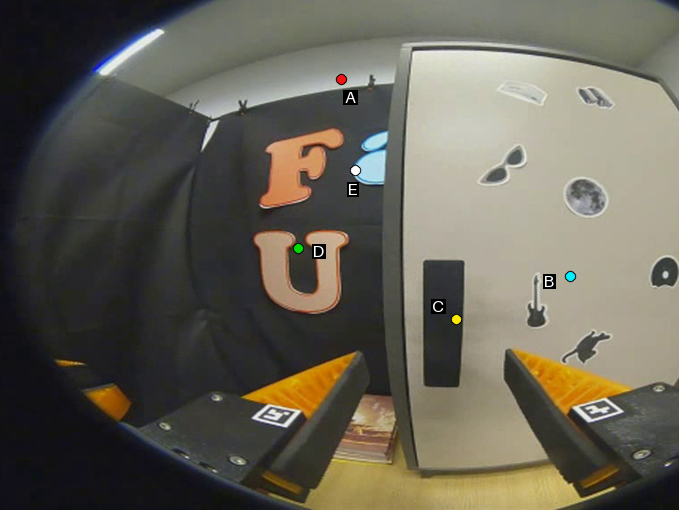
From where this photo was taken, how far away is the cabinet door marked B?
168 millimetres
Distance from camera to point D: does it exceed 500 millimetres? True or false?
True
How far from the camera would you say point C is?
211 millimetres
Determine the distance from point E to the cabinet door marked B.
678 millimetres
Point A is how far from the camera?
829 millimetres
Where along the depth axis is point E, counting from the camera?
755 millimetres
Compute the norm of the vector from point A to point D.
750 millimetres
